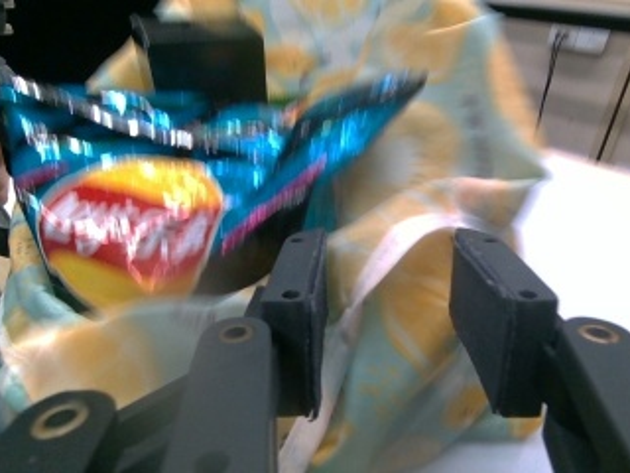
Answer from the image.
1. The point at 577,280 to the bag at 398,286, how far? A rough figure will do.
26 cm
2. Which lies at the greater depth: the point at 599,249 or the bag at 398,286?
The point at 599,249
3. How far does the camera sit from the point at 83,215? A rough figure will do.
14 cm
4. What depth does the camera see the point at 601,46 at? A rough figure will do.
122 cm
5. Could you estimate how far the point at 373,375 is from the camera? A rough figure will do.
14 cm
